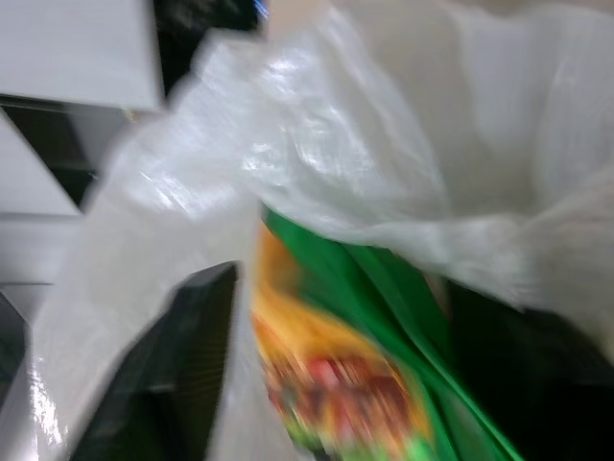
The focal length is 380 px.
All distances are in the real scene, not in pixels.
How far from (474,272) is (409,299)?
0.053 feet

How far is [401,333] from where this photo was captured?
88 millimetres

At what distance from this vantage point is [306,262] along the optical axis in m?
0.108

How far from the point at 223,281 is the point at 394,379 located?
0.160 feet

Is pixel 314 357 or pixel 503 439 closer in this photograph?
pixel 503 439

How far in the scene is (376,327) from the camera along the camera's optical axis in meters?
0.090

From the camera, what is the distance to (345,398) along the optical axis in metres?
0.107

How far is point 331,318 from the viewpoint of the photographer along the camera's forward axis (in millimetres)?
100

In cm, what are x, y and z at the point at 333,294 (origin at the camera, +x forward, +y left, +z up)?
(9.9, -0.8, -1.7)

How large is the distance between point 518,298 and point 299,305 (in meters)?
0.054

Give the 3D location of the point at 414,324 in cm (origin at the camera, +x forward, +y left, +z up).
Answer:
(8.8, -2.6, -2.2)

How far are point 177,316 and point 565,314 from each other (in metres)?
0.076

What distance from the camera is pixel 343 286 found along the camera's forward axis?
0.319 feet

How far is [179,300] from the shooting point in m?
0.083

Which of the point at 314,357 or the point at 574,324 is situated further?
the point at 314,357

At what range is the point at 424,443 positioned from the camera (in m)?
0.091

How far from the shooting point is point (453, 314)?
8.4 centimetres

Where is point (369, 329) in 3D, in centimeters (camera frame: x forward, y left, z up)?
(9.2, -1.7, -2.4)

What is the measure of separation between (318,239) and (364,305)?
2.5 centimetres

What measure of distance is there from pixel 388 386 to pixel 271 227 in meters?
0.053
